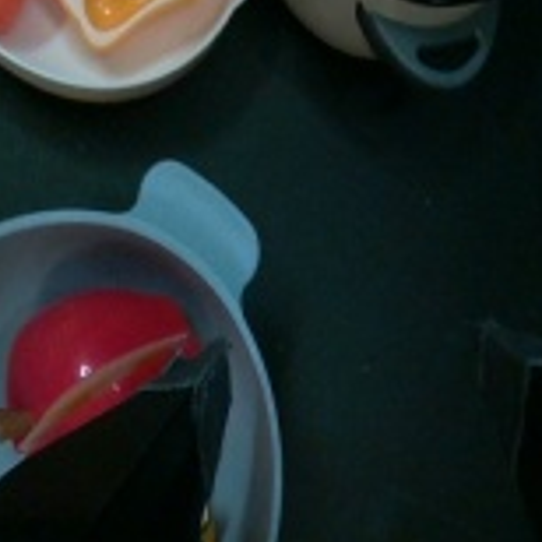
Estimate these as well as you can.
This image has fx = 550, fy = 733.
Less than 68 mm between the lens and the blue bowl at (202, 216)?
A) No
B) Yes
A) No
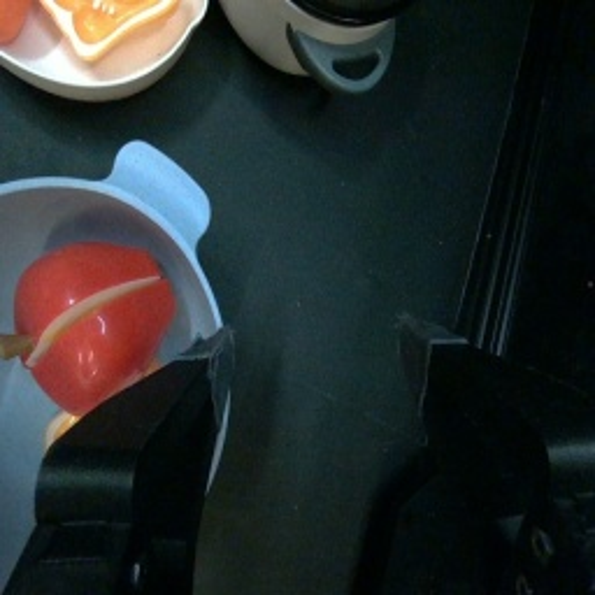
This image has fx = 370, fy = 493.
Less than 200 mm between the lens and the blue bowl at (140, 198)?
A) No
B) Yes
B) Yes
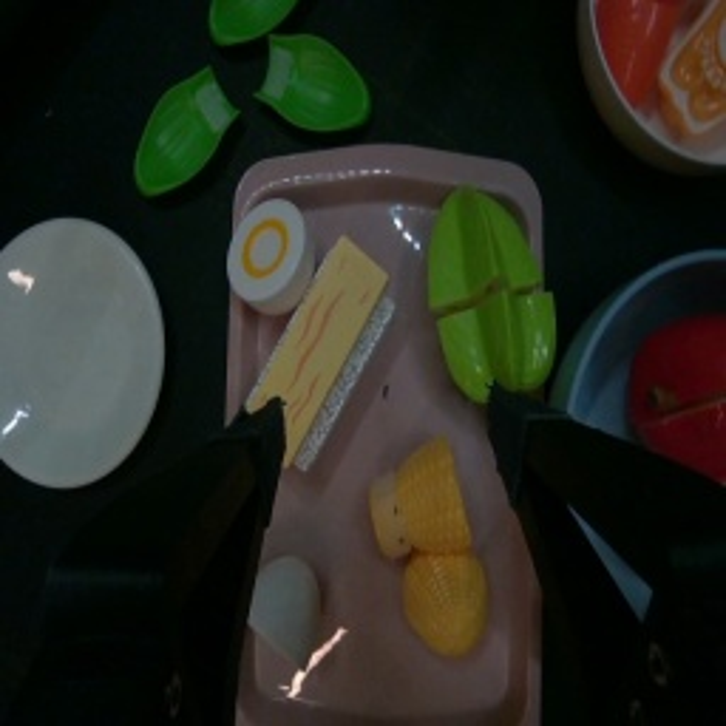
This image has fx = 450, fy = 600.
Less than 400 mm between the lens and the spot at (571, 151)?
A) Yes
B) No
A) Yes
